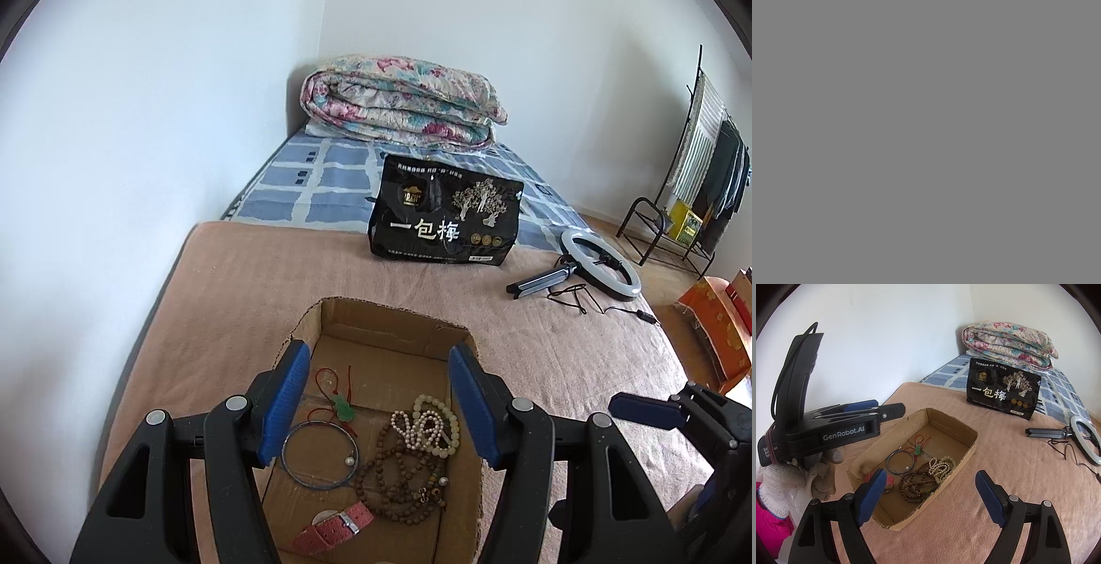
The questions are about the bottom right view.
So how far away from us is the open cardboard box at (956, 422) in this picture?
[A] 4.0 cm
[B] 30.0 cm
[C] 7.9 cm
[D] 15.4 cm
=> [B]
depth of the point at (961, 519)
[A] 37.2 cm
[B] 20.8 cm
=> [B]
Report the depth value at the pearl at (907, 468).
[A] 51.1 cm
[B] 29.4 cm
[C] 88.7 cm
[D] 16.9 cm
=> [B]
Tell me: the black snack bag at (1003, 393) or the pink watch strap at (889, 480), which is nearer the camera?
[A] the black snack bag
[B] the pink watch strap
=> [B]
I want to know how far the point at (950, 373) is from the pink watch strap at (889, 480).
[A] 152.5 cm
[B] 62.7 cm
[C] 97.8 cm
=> [B]
